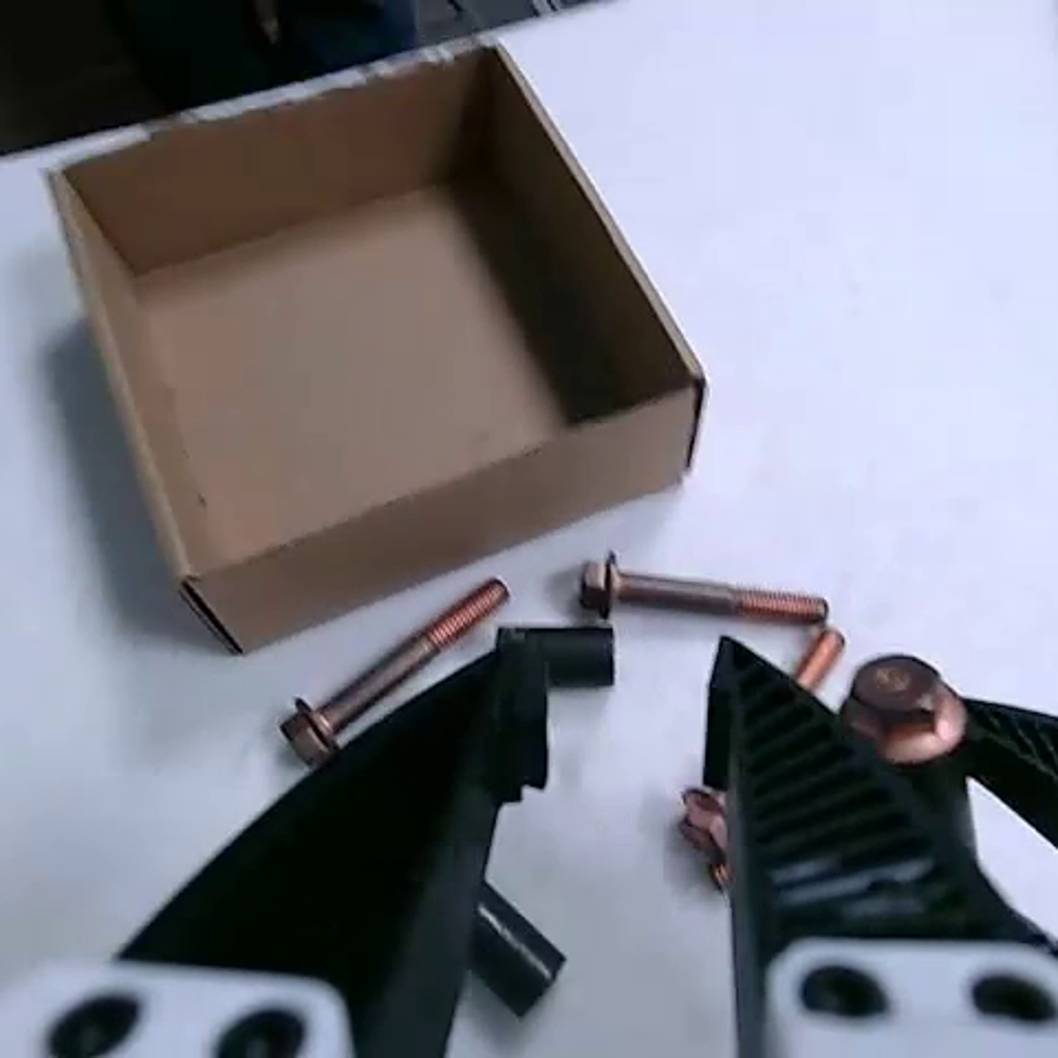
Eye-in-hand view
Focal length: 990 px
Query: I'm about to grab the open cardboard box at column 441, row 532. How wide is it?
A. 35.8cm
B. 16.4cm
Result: B.
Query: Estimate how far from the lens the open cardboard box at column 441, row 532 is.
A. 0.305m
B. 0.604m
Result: A.
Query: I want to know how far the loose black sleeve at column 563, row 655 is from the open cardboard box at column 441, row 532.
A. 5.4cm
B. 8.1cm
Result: A.
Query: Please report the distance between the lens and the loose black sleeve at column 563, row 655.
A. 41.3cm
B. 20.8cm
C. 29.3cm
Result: C.
